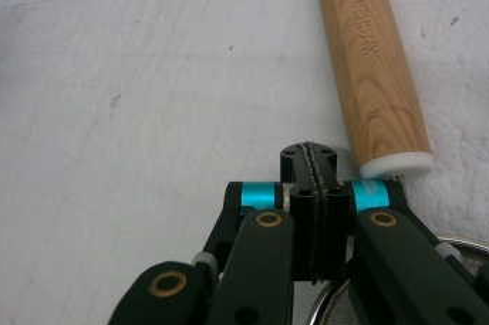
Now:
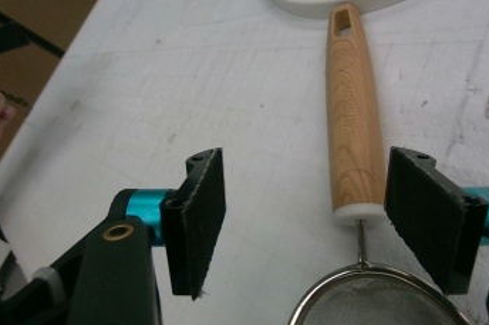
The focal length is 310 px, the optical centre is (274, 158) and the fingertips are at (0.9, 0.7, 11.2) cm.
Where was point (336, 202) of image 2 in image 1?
[363, 153]
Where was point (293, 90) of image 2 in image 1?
[272, 22]
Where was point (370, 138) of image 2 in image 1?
[400, 65]
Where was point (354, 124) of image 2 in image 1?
[377, 47]
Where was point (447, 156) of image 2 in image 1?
out of view
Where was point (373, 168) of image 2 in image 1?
[411, 104]
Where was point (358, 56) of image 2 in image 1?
out of view
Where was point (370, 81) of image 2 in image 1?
out of view
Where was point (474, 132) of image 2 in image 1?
out of view
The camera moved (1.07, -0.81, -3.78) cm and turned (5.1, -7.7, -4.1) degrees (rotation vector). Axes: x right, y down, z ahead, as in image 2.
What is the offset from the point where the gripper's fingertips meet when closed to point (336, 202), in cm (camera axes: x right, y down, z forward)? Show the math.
Match in image 1: (363, 153)
Lens distortion: small
With the camera's turn undone = (363, 153) rotated by (-5.1, 7.7, 4.1) degrees = (410, 189)
Disparity in x = 410 - 336 = 74 px
Pixels from centre = 410 - 274 = 136 px
Depth = (focal length * move right - pixels from centre * move ahead) / disparity = (310 * 1.07 - 136 * (-3.78)) / 74 = (331.7 - (-514.08)) / 74 = 845.78 / 74 = 11.4 cm
Right of the camera = (x - centre x) * depth / focal length = (336 - 274) * 11.4 / 310 = 2.3 cm
Down from the camera = (y - centre y) * depth / focal length = (202 - 158) * 11.4 / 310 = 1.6 cm
From the fingertips = (right, down, depth) - fingertips = (2.3, 1.6, 11.4) - (0.9, 0.7, 11.2) = (1.4, 0.9, 0.2) cm
Would closing now pinch that exact spot? yes
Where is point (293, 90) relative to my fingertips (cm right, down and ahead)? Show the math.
Match in image 1: (272, 22)
Lens distortion: small
With the camera's turn undone = (272, 22) rotated by (-5.1, 7.7, 4.1) degrees = (322, 54)
Disparity in y = 54 - 90 = -36 px
Pixels from centre = 54 - 158 = -104 px
Depth = (focal length * move down - pixels from centre * move ahead) / disparity = (310 * (-0.81) - (-104) * (-3.78)) / (-36) = (-251.1 - 393.12) / (-36) = -644.22 / (-36) = 17.9 cm
Right of the camera = (x - centre x) * depth / focal length = (293 - 274) * 17.9 / 310 = 1.1 cm
Down from the camera = (y - centre y) * depth / focal length = (90 - 158) * 17.9 / 310 = -3.9 cm
From the fingertips = (right, down, depth) - fingertips = (1.1, -3.9, 17.9) - (0.9, 0.7, 11.2) = (0.2, -4.6, 6.7) cm
Would closing now pinch that exact spot? no
